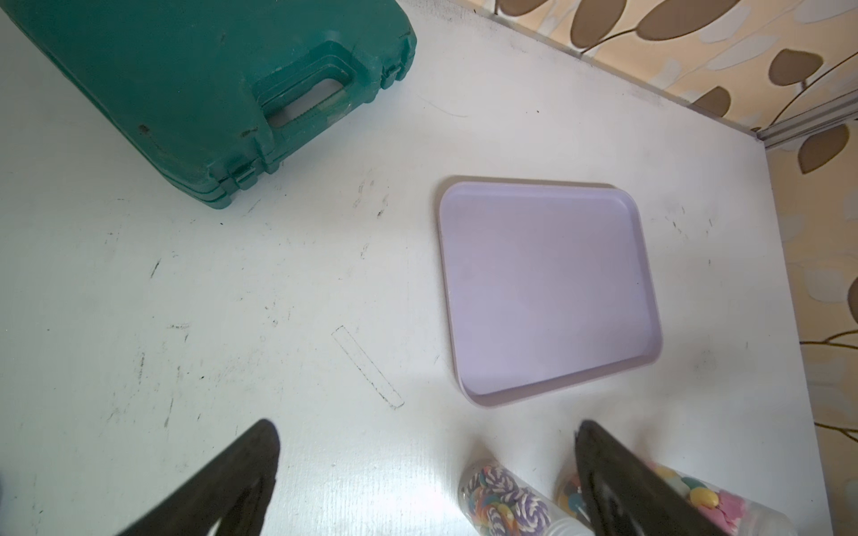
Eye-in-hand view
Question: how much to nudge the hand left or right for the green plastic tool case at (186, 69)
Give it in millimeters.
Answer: It's 167 mm left.

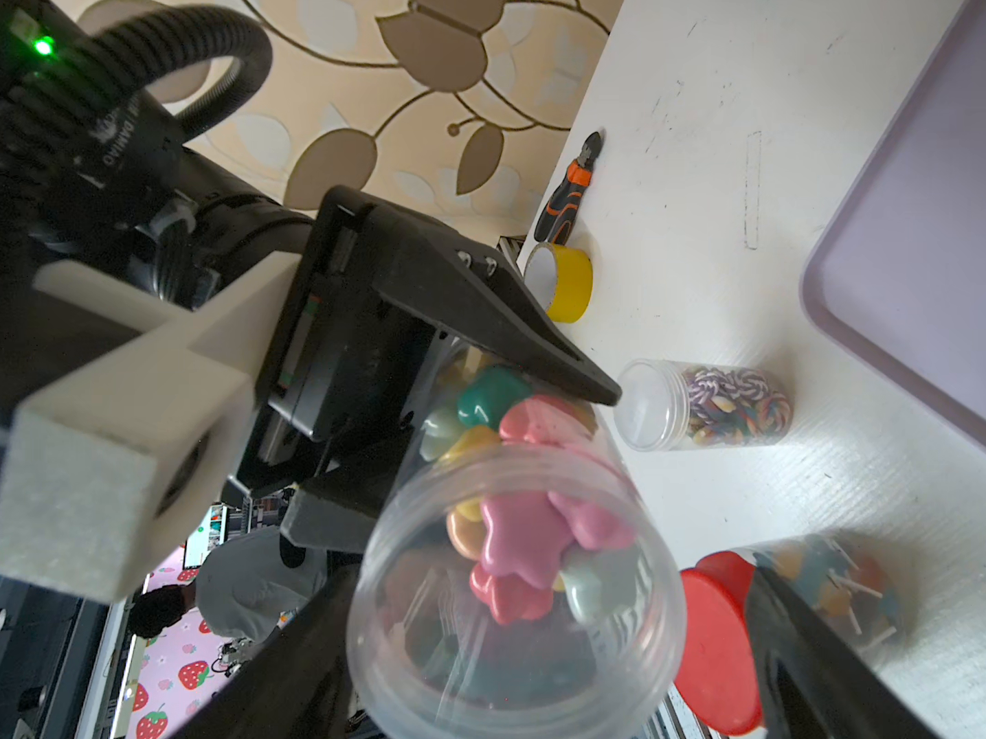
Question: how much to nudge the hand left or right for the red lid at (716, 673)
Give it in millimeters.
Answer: It's 80 mm right.

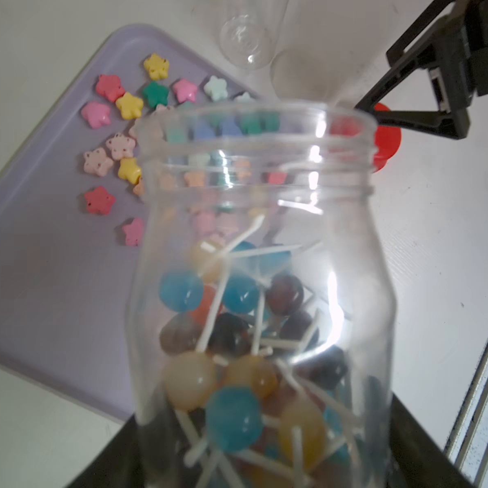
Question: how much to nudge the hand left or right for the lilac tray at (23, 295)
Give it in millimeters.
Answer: It's 206 mm left.

